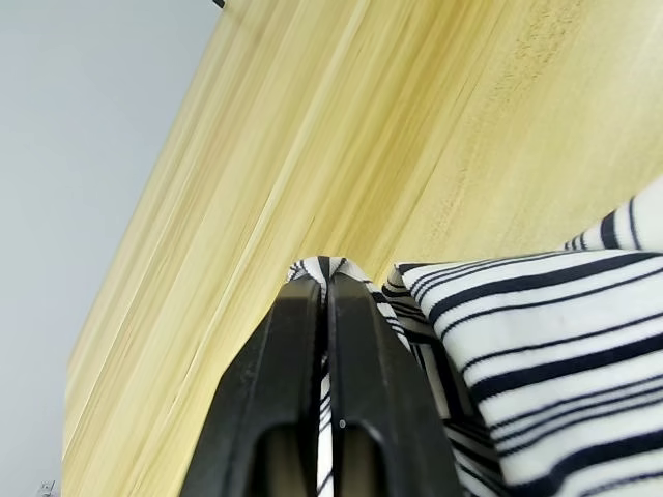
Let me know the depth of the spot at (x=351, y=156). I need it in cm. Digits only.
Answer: 22.3
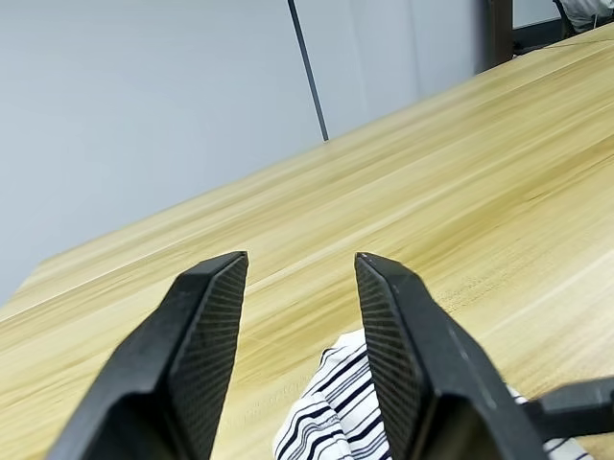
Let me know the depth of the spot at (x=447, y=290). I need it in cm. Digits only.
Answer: 28.1
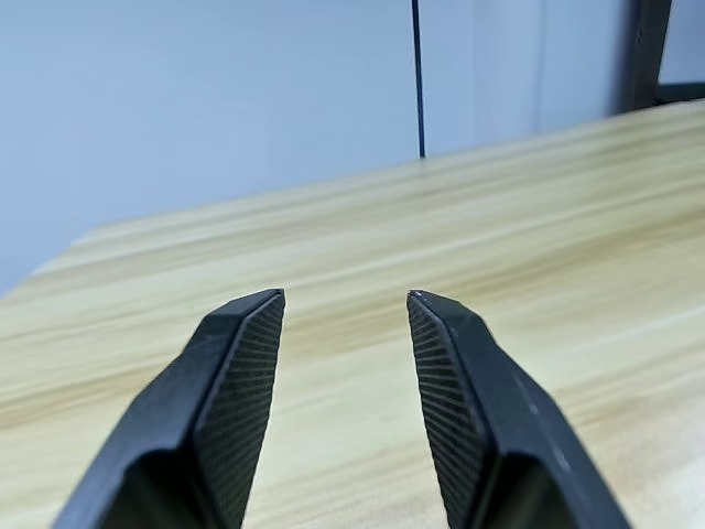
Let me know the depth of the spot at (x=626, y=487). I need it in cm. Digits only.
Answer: 16.3
